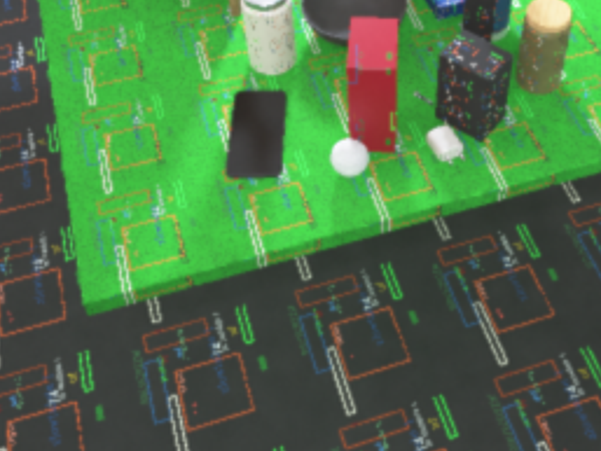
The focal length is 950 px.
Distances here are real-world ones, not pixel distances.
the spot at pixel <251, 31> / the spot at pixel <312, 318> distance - 3 feet.
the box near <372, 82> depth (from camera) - 4 feet.
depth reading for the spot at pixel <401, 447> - 6 feet.
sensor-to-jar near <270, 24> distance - 4 feet.
